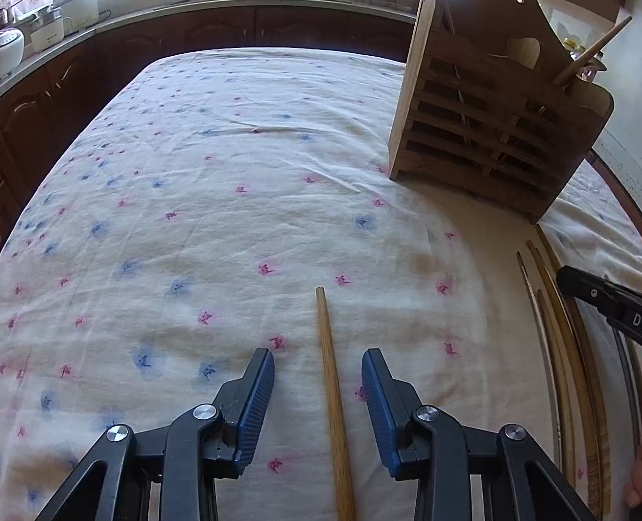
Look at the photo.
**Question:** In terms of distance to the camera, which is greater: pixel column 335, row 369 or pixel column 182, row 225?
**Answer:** Pixel column 182, row 225.

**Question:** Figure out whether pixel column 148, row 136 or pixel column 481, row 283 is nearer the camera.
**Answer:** Pixel column 481, row 283.

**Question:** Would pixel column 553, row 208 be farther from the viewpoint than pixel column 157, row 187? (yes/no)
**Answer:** Yes.

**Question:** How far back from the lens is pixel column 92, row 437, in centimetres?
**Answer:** 8.6 cm.

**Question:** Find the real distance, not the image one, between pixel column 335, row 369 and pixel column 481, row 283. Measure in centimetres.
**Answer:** 10.4 cm.

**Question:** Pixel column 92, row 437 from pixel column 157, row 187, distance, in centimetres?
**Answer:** 15.6 cm.

